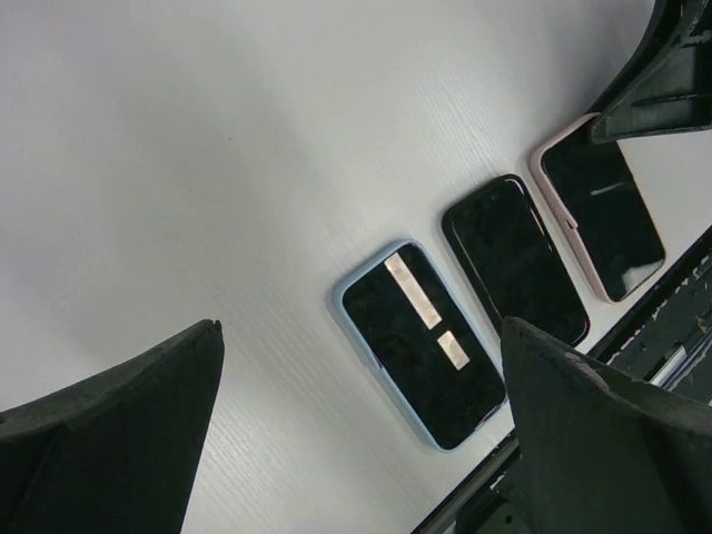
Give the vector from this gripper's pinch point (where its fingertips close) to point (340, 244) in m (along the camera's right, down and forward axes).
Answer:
(-0.011, -0.035, 0.177)

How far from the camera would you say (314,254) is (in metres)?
0.32

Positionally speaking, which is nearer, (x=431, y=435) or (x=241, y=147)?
(x=241, y=147)

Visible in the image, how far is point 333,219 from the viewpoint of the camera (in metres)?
0.33

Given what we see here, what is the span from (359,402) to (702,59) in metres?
0.34

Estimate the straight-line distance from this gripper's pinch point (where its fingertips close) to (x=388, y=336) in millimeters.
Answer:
182

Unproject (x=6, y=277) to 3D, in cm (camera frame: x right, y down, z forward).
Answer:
(-19.1, 0.6, 26.4)

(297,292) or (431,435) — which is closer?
(297,292)

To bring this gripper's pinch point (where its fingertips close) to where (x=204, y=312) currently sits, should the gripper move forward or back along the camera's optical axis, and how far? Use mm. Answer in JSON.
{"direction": "forward", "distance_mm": 149}

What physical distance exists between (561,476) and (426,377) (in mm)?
238

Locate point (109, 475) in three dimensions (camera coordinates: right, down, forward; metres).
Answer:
(-0.043, 0.036, 0.084)

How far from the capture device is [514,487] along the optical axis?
1.228 feet

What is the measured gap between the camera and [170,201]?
29.1cm

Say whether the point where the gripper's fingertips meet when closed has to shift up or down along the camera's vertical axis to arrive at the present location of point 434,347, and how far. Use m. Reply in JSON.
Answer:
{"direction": "down", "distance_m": 0.038}

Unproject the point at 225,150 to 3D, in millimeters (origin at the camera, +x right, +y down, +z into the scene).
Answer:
(-81, -72, 301)

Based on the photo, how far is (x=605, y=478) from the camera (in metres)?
0.08

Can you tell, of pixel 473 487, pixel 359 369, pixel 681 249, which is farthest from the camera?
pixel 681 249

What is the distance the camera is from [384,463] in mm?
339

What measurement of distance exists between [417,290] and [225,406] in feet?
0.48

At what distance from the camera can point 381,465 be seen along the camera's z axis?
0.34 m

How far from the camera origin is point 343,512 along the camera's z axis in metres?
0.33

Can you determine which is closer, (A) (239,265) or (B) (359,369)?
(A) (239,265)

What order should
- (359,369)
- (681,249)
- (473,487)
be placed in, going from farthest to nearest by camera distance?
(681,249) > (473,487) > (359,369)

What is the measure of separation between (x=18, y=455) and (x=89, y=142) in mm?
259

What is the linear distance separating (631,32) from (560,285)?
23.5cm

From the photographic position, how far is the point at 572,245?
0.39m

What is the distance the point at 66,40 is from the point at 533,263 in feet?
1.11
